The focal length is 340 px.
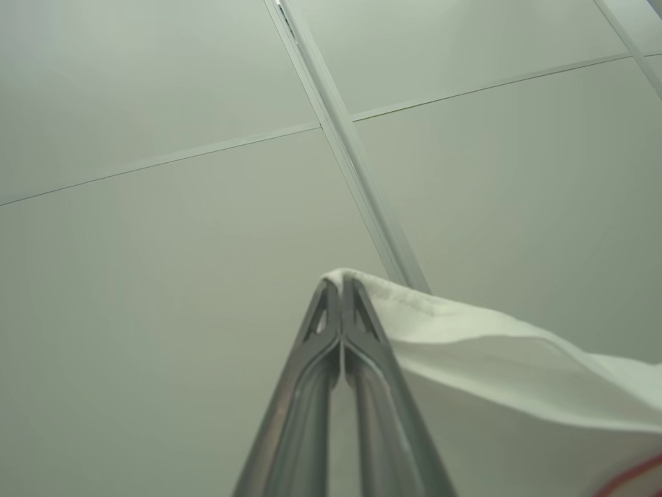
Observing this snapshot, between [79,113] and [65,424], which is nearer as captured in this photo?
[65,424]

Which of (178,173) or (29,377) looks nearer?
(29,377)

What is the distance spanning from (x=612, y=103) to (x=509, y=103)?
33.9cm

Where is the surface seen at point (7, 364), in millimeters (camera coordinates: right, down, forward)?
(-495, 178, 510)

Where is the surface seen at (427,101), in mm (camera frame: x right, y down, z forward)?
(228, -343, 797)

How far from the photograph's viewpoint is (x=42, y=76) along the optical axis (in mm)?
666

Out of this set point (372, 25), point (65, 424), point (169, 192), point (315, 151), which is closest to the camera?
point (65, 424)

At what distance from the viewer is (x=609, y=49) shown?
0.95 meters

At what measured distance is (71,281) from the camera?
1.844ft

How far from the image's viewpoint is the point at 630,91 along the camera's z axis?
0.93 meters

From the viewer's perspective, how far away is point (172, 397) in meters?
0.54

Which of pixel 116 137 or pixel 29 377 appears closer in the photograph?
pixel 29 377

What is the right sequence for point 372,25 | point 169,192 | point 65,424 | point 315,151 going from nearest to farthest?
point 65,424, point 169,192, point 315,151, point 372,25

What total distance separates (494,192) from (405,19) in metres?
0.49

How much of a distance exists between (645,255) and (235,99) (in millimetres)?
1025

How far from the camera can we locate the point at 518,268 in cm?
71.5

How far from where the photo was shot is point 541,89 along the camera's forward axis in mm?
877

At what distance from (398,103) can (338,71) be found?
0.15 metres

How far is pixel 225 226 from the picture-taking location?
635 mm

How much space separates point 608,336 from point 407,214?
1.723 ft

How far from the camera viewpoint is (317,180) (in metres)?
0.70

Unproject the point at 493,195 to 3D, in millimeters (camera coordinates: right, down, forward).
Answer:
(369, -120, 756)

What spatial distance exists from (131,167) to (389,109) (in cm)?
54.3
